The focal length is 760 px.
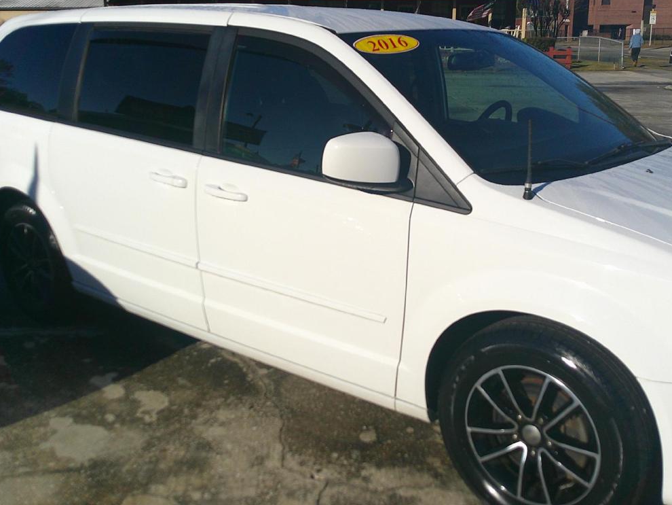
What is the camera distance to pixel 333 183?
307 centimetres

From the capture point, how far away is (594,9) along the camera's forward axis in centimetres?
7236

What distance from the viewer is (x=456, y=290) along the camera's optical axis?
109 inches

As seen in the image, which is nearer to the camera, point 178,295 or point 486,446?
point 486,446

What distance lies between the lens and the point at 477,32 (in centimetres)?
390

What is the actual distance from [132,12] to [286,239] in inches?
66.6

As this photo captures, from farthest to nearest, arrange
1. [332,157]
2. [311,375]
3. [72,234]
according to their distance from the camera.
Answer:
[72,234] → [311,375] → [332,157]

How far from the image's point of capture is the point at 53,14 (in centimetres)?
455

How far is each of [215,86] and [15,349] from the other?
2.07m

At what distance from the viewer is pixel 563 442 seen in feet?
8.79

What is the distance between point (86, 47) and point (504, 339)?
2.83m

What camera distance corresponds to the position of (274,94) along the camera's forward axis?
3345mm

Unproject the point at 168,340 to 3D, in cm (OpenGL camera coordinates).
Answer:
(-100, -52, -460)

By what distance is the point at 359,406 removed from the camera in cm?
378

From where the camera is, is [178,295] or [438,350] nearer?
[438,350]

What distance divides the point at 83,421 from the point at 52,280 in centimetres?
108

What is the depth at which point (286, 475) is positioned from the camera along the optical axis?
3241mm

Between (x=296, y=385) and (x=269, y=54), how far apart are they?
171 cm

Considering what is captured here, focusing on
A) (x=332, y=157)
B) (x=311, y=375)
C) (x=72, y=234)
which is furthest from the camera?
(x=72, y=234)

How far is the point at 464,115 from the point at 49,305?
106 inches

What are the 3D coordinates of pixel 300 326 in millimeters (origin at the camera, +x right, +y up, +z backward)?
(-151, -316, -3292)

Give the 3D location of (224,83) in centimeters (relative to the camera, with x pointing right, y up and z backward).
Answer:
(-51, 77, -347)

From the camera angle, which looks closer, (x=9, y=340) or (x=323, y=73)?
(x=323, y=73)
